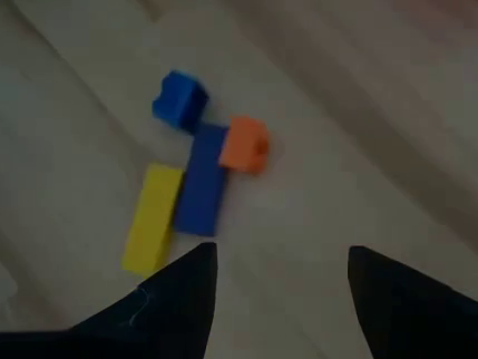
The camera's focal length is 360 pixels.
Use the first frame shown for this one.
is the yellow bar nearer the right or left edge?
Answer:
Left.
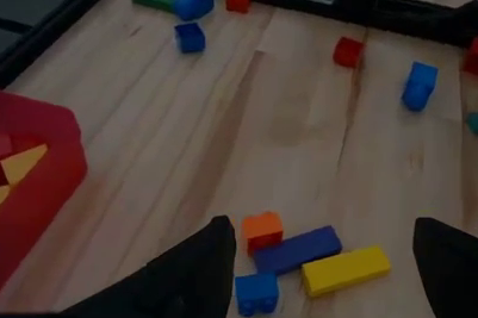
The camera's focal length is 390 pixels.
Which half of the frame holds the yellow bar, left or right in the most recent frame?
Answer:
Right.
